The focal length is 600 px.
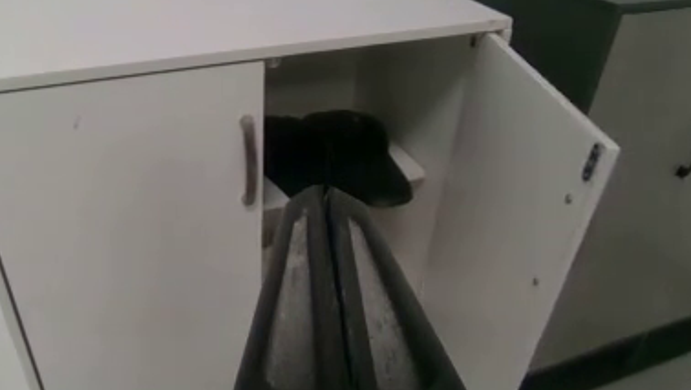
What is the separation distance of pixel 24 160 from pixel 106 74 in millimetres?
89

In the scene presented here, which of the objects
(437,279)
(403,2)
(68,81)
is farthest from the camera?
(437,279)

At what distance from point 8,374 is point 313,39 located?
72.5 cm

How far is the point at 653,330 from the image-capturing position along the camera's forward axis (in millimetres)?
1139

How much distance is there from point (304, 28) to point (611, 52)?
0.349 metres

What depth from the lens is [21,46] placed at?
0.429m

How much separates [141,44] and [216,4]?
0.397ft

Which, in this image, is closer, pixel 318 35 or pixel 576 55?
pixel 318 35

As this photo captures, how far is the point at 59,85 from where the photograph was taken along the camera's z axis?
0.409 metres

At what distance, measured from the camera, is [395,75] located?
76.9cm

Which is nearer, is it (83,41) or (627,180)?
(83,41)

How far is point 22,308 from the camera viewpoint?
1.579ft

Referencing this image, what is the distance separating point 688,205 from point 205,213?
74.0cm

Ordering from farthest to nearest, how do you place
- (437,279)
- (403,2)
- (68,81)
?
(437,279)
(403,2)
(68,81)

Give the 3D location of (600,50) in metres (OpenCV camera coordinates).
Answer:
(0.266, -0.151, 0.677)

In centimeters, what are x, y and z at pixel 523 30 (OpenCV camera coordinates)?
(21.1, -19.6, 76.2)

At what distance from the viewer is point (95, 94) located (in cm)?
42.5

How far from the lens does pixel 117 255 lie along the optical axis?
0.505 m

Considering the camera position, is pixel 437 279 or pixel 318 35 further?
pixel 437 279

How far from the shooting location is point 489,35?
0.592 meters

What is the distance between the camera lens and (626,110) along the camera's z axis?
0.728 m

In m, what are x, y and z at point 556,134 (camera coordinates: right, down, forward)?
(0.180, -0.051, 0.547)

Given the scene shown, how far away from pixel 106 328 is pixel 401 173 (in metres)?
0.364
